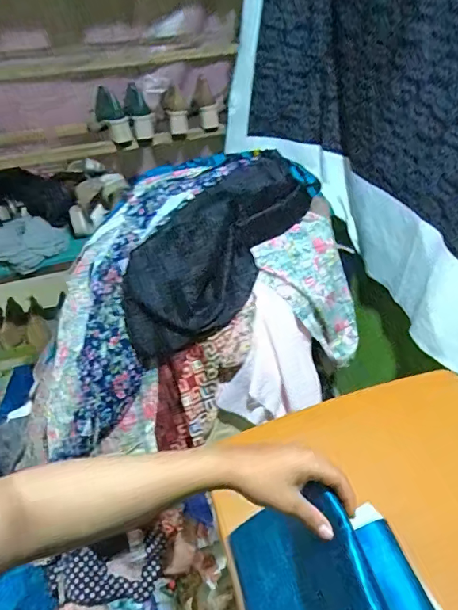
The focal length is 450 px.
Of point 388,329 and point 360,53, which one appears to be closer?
point 360,53

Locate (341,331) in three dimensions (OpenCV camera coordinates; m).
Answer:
(0.262, 0.062, 1.044)

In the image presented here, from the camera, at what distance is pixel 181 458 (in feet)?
1.370

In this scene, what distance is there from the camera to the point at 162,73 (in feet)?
4.230

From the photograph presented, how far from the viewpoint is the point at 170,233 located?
2.734 ft

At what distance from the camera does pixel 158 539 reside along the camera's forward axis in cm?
111.8

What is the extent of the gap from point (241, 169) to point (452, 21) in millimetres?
438

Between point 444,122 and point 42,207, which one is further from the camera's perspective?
point 42,207

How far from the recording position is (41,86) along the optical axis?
1.141 meters

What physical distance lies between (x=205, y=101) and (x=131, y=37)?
0.848ft

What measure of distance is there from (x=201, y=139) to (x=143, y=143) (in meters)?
0.165

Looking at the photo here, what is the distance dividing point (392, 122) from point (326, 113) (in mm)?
266

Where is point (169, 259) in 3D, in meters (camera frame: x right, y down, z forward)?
(-0.108, -0.083, 0.814)

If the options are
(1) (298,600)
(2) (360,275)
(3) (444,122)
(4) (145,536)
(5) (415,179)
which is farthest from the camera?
(2) (360,275)

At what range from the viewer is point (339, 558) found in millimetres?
415

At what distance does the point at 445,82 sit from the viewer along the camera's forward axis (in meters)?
0.804

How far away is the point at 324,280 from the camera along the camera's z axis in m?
0.961

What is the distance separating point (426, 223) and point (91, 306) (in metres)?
0.714

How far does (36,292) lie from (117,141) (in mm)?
625

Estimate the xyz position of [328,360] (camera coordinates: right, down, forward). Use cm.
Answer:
(21.9, 12.1, 98.3)

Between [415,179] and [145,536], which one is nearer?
[415,179]

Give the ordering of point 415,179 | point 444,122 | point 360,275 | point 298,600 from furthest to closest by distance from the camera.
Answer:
point 360,275, point 415,179, point 444,122, point 298,600

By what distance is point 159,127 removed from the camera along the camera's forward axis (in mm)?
1282
